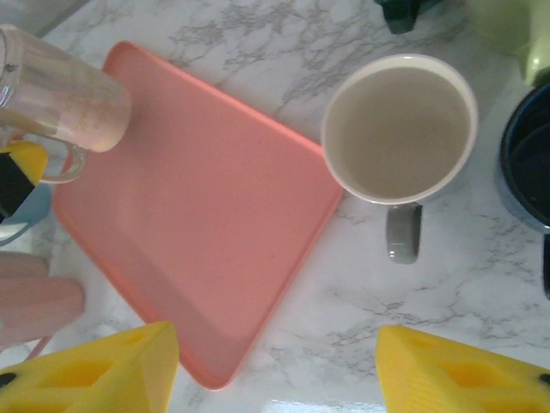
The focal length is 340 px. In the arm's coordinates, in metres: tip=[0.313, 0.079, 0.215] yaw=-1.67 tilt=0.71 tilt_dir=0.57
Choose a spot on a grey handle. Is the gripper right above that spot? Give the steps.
Grey handle: at (403, 234)
Spot straight below the gripper: (397, 278)
Offset right in the picture ≈ 0.018 m
Offset up in the picture ≈ 0.033 m
Picture right, in the arm's axes = (cos(yaw), sin(yaw)) = (cos(-1.67), sin(-1.67)) = (-0.099, -0.995)
Picture up, in the arm's axes = (-sin(yaw), cos(yaw)) = (0.995, -0.099)
Move = offset right × picture right + offset up × picture up = 0.018 × (-0.099, -0.995) + 0.033 × (0.995, -0.099) = (0.031, -0.021) m
Goal = tip + move = (0.313, 0.079) + (0.031, -0.021) = (0.344, 0.058) m
Length of the move = √(0.031² + (-0.021)²) = 0.037 m
Lined up (within 0.02 m)? 0.037 ≥ 0.02, so no
